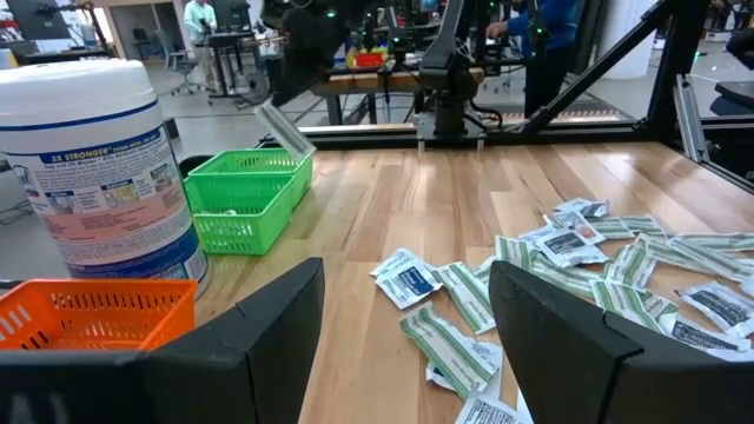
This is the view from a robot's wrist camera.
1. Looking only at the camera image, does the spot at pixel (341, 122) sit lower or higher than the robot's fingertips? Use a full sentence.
In the camera image, the spot at pixel (341, 122) appears higher than the robot's fingertips.
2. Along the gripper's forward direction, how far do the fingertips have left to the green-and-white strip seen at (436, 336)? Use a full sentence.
The axial distance from the jaws to the green-and-white strip seen at (436, 336) is 15.7 centimeters.
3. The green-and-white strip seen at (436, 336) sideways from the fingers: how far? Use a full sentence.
The lateral move that lines the hand up with the green-and-white strip seen at (436, 336) is 3.5 centimeters right.
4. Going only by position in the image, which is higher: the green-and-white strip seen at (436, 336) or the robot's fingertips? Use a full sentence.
In the image, the robot's fingertips appear higher than the green-and-white strip seen at (436, 336).
